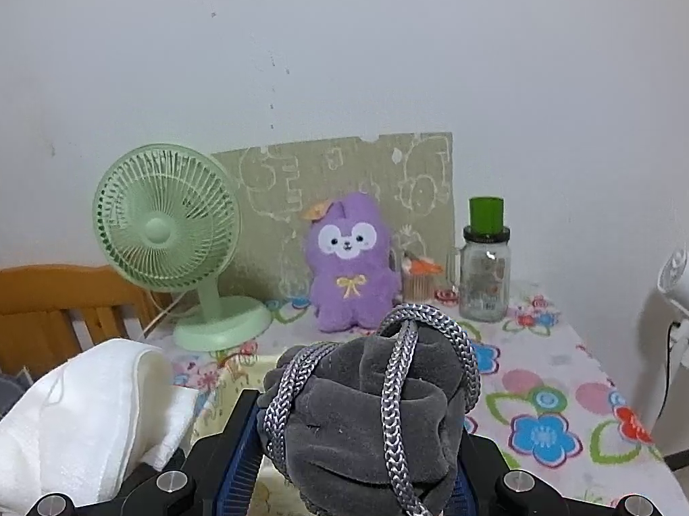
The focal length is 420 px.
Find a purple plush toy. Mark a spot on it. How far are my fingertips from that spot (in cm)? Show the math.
Where the fingertips would meet: at (348, 410), depth ≈ 12.9 cm
Purple plush toy: at (352, 265), depth ≈ 62.6 cm
Ahead = object depth - fingertip depth = 62.6 - 12.9 = 49.7 cm
Right of the fingertips ≈ 1.0 cm
Down from the fingertips ≈ -8.2 cm
Total distance = √(ahead² + right² + down²) = √(49.7² + 1.0² + (-8.2)²) = 50.4 cm
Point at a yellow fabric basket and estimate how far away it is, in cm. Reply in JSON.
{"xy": [274, 502], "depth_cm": 27.6}
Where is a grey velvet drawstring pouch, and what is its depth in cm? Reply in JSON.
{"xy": [369, 435], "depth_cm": 7.9}
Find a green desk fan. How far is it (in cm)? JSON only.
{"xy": [173, 251], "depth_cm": 51.7}
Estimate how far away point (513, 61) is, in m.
0.582
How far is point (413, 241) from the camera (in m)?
0.727
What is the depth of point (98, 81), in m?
0.620
